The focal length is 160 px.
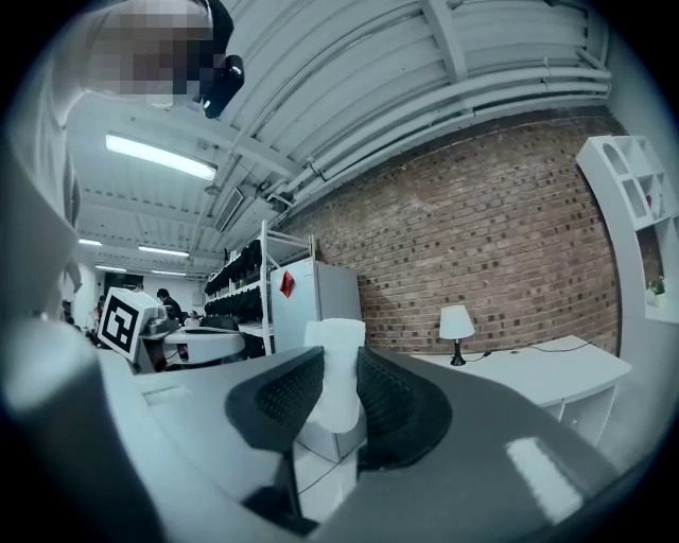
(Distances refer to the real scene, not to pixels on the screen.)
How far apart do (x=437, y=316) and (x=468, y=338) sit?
0.875 ft

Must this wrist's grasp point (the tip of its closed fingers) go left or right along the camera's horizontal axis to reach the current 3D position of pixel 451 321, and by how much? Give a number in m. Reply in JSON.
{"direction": "right", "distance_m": 0.638}

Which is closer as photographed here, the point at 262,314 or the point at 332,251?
the point at 262,314

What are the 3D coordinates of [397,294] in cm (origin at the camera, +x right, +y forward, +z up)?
(44.6, 123.5, -19.1)

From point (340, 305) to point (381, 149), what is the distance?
55.04 inches

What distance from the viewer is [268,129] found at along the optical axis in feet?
4.05

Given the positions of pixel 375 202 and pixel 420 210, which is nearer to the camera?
pixel 420 210

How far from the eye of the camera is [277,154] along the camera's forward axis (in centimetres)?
149.5

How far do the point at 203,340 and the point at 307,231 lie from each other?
198.2 cm

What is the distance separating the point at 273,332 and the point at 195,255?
184.84 inches

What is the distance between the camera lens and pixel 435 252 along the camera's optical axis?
1076mm

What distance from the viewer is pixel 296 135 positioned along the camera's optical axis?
1.35m

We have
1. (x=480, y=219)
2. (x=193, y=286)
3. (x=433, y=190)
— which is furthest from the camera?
(x=193, y=286)

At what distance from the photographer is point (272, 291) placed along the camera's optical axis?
123.6 centimetres

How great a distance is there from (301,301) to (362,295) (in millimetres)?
618

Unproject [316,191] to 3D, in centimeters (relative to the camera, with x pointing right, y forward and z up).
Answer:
(-30.9, 188.5, 99.3)

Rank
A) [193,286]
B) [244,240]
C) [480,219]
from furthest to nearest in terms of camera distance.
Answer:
[193,286] > [244,240] > [480,219]

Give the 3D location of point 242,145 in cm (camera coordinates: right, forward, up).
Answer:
(-95.4, 117.2, 120.4)

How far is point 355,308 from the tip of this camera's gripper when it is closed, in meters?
1.21

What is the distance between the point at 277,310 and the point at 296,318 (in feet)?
0.80

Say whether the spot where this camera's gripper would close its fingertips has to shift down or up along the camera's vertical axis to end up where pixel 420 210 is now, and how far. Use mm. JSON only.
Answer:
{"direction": "up", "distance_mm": 531}

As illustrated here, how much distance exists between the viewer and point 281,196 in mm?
1848

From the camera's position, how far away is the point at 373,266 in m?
1.39

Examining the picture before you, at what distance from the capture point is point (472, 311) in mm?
883

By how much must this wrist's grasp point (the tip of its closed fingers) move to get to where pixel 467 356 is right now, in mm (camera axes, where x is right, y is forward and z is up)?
(835, 714, -516)

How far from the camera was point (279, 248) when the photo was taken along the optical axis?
5.436 feet
